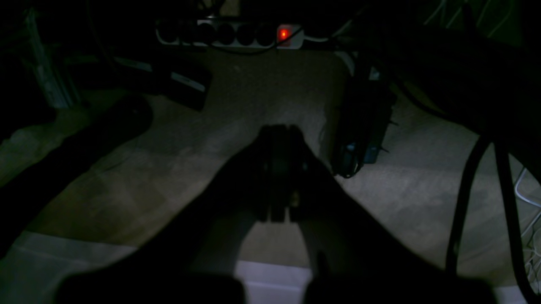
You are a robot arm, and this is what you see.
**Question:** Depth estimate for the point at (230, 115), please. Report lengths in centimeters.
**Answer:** The point at (230, 115) sits about 57.1 centimeters away.

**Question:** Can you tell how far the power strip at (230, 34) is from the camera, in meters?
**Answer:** Depth: 0.398 meters.

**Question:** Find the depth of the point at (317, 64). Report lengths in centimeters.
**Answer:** Approximately 49.8 centimeters.

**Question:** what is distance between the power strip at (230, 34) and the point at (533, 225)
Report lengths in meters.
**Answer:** Somewhere around 1.018 meters.

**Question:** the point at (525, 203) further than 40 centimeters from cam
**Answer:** Yes.

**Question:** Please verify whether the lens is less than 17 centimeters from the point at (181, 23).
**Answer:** No.

